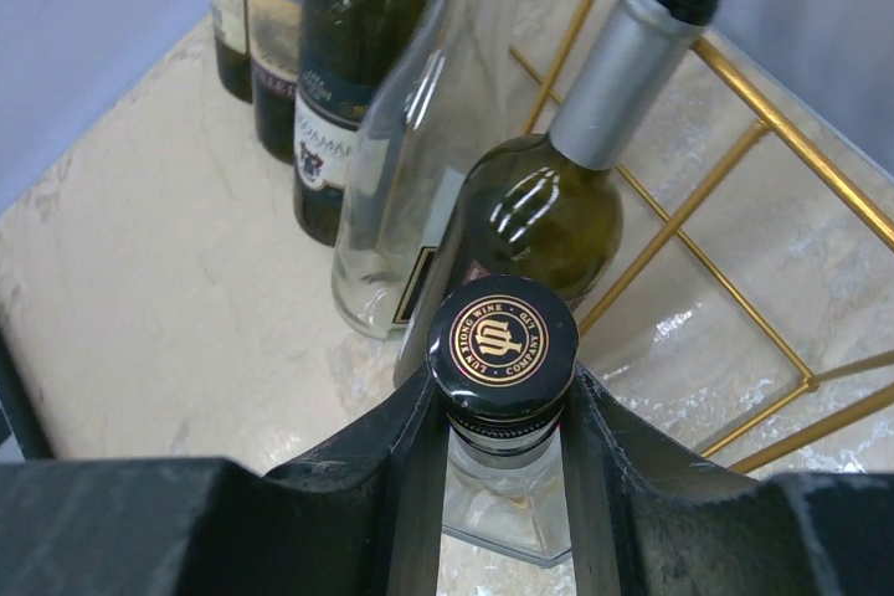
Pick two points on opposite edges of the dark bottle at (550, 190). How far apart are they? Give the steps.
Real size ≈ 6.4 cm
Edge pixels: (479, 161), (621, 219)
Apparent size = √((621 - 479)² + (219 - 161)²) = 153 px
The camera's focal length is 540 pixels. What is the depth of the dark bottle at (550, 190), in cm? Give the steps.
Depth = focal length · real size / apparent size = 540 · 6.4 / 153 = 22.6 cm
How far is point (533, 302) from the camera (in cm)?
11.4
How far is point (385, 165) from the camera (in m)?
0.277
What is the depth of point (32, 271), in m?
0.567
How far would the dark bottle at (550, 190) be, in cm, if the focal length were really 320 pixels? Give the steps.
Depth = focal length · real size / apparent size = 320 · 6.4 / 153 = 13.4 cm
